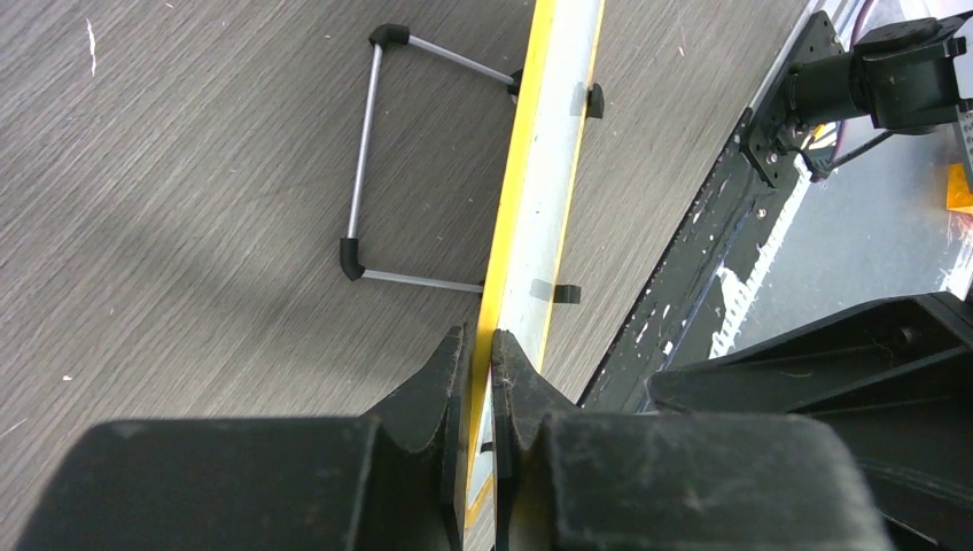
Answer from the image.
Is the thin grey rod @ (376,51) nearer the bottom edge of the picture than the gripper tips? no
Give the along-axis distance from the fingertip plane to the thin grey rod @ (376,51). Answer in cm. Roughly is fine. 22 centimeters
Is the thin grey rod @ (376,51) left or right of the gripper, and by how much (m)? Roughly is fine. 0.06 meters to the left
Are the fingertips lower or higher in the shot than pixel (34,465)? higher
